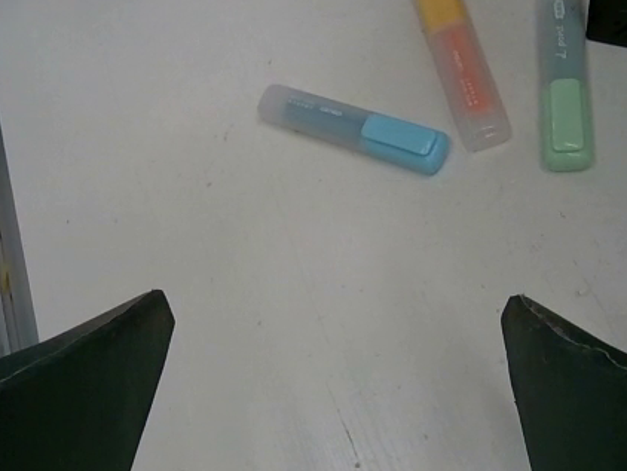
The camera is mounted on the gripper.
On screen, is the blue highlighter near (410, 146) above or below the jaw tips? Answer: The blue highlighter near (410, 146) appears above the jaw tips in the camera image.
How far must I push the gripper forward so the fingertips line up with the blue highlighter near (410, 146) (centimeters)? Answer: Something like 15.1 centimeters.
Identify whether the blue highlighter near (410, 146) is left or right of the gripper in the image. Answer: From what I can see, right.
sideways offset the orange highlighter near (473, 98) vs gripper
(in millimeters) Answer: Something like 65 millimeters right.
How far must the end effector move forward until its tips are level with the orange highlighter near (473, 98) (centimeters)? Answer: 17.2 centimeters forward.
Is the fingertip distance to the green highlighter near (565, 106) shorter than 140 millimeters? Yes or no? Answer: No.
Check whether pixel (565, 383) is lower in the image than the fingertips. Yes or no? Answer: Yes.
